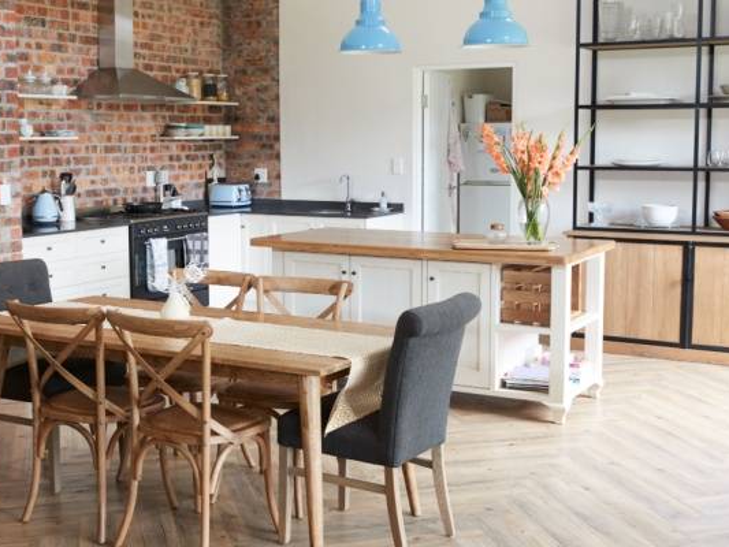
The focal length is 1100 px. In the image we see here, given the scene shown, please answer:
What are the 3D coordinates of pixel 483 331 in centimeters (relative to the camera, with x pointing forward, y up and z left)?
(556, -29, -60)

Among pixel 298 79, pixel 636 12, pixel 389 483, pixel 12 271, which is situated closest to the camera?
pixel 389 483

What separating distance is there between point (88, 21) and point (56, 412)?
14.4 feet

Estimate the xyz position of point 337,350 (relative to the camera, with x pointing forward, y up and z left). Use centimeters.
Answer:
(382, -27, 9)

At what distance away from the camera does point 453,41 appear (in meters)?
8.04

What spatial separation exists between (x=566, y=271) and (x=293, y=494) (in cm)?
183

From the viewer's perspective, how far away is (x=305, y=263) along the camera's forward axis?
5.96 metres

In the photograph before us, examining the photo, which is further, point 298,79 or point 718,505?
point 298,79

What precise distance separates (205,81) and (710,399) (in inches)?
189

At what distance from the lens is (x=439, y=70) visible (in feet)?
27.3

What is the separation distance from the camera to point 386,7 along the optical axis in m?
8.28

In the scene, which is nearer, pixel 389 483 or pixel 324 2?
pixel 389 483

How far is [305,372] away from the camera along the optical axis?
3.55 metres

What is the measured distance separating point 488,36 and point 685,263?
2.36 m

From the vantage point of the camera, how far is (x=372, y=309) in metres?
5.84

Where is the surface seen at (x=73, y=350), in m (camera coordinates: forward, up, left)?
(3.99, -0.28, 1.05)

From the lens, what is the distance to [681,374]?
657 centimetres

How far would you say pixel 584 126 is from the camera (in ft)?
24.8

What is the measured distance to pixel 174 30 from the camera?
8.58 metres

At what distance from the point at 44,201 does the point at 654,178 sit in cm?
405

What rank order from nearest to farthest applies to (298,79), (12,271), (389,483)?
(389,483) < (12,271) < (298,79)

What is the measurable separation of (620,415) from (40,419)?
115 inches

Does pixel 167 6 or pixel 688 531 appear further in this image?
pixel 167 6
